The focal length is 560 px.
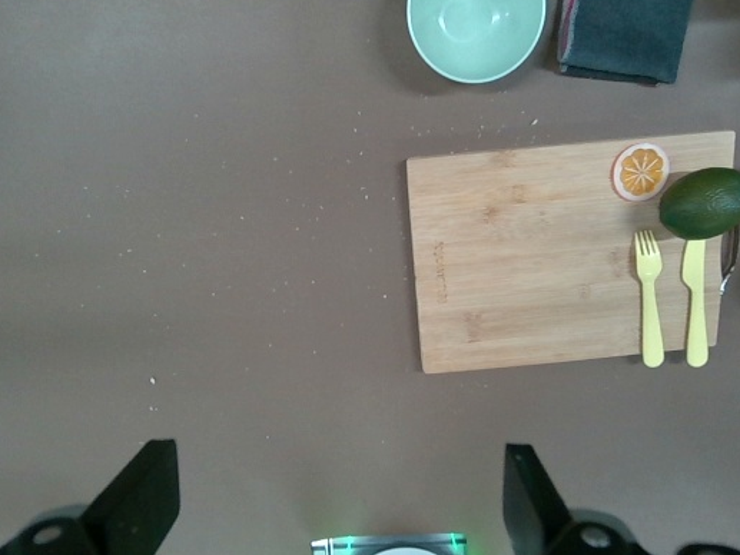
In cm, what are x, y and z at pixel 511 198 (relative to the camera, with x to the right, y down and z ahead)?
(14.4, -8.1, 55.6)

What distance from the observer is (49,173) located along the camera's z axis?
1.857ft

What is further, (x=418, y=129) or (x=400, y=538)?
(x=400, y=538)

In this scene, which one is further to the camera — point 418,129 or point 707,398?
point 707,398

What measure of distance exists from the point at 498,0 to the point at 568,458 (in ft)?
1.70

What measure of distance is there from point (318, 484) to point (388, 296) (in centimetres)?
25.8

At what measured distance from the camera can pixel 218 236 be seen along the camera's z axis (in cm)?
58.6

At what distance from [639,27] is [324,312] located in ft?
1.38

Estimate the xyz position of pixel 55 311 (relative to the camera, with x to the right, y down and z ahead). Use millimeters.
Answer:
(-346, 37, 615)

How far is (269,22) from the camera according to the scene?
0.52 meters

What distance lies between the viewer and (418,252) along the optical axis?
57.7cm

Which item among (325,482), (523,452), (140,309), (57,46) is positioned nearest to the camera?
(523,452)

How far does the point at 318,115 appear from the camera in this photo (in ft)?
1.79

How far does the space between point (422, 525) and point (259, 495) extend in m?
0.21

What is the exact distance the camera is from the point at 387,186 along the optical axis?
56.6 centimetres

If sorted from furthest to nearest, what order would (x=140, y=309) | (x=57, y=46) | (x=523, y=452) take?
1. (x=140, y=309)
2. (x=57, y=46)
3. (x=523, y=452)

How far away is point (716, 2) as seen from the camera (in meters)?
0.51

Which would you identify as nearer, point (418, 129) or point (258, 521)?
point (418, 129)

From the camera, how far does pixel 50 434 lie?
66.5 centimetres

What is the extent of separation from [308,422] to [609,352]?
1.152ft

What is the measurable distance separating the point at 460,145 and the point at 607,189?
15.7 cm

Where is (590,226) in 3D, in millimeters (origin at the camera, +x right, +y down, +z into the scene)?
(228, -53, 565)

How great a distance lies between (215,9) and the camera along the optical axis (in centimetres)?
51.4
